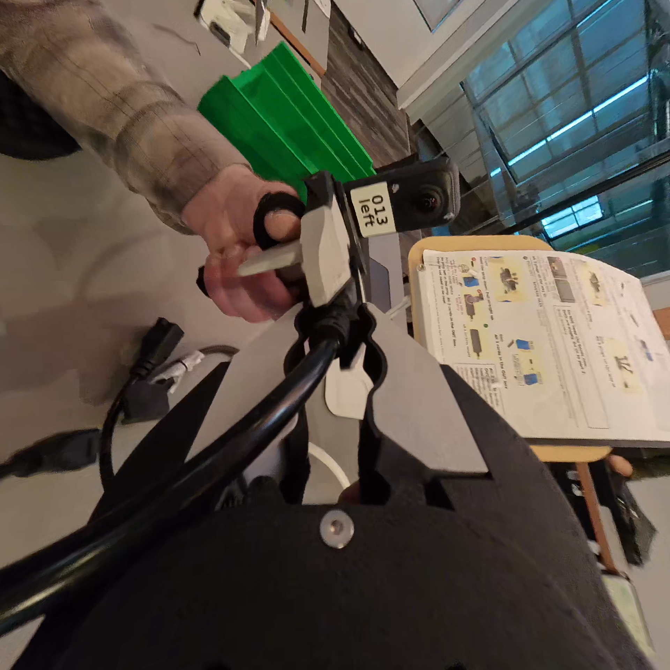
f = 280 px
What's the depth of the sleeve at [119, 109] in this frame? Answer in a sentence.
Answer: Relative to the camera, the sleeve at [119, 109] sits at a depth of 213 mm.
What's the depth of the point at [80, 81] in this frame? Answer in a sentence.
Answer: Relative to the camera, the point at [80, 81] sits at a depth of 209 mm.
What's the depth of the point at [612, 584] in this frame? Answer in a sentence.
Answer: Relative to the camera, the point at [612, 584] sits at a depth of 951 mm.
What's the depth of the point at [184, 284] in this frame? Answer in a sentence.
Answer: Relative to the camera, the point at [184, 284] sits at a depth of 353 mm.
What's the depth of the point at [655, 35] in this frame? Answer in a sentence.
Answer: Relative to the camera, the point at [655, 35] sits at a depth of 3487 mm.
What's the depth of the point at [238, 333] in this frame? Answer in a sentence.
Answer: Relative to the camera, the point at [238, 333] sits at a depth of 386 mm.
